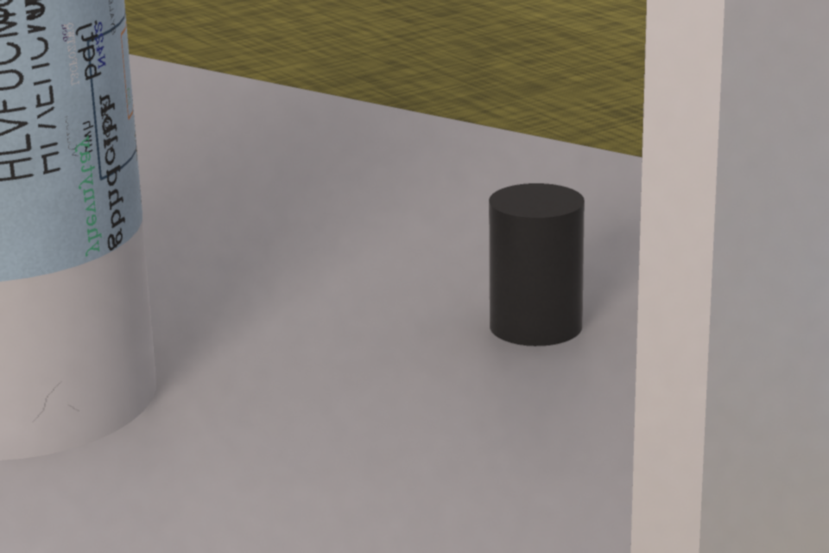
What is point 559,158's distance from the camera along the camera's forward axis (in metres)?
0.543

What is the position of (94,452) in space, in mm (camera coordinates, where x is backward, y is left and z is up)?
(-386, 66, -36)

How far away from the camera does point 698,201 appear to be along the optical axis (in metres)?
0.185

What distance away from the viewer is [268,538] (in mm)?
353

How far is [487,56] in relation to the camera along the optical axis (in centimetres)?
66.6

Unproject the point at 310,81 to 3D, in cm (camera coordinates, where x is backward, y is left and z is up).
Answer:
(-64.3, 3.6, 6.7)

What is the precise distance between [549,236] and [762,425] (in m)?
0.211

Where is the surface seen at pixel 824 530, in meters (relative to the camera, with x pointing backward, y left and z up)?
(-0.233, -0.051, -0.032)

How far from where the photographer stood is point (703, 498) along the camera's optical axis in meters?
0.198

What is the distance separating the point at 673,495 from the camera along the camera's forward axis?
0.199 meters

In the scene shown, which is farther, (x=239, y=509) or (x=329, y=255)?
(x=329, y=255)

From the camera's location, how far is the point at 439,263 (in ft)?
1.553

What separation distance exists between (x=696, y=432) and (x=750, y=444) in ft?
0.045

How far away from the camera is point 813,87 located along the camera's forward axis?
199 mm

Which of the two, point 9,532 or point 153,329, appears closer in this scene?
point 9,532

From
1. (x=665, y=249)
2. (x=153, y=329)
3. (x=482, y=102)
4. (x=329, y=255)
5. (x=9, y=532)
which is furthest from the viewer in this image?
(x=482, y=102)

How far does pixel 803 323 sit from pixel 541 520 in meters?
0.153

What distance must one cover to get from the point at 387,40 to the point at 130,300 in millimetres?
315

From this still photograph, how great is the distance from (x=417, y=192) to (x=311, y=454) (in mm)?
152

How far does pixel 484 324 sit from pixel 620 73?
22.8 centimetres

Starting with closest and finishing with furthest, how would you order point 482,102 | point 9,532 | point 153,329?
point 9,532, point 153,329, point 482,102

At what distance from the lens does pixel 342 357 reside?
1.393 feet

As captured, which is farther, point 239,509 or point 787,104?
point 239,509
